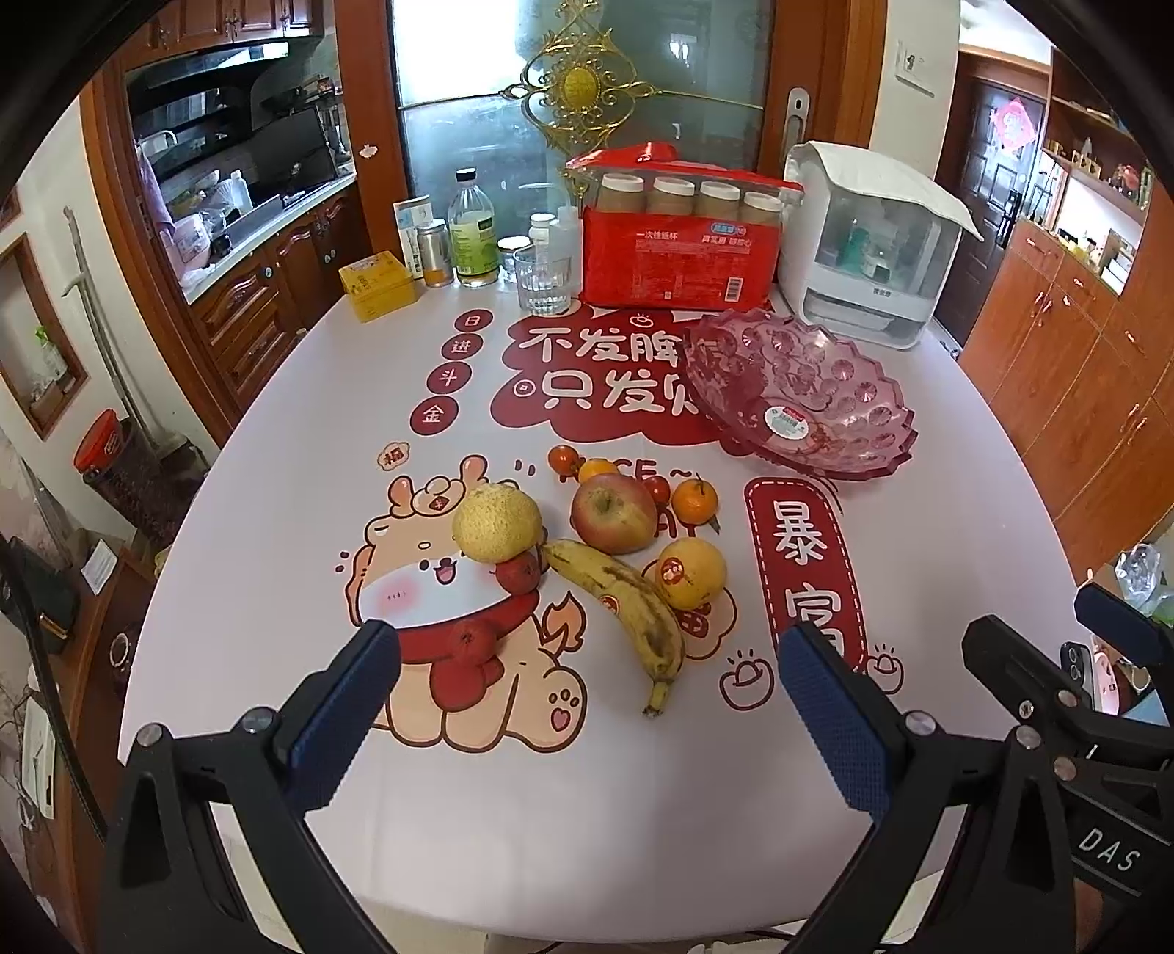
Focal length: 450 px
Give me the width of the yellow pear-like fruit at (495, 521), please. [inches]
Answer: 2.6 inches.
Estimate, in the real 3D scene, the distance from the yellow pear-like fruit at (495, 521) to the yellow box at (376, 282). [inches]
Answer: 20.9 inches.
Tell me how wide the red apple at (613, 511) is. [inches]
Answer: 2.6 inches.
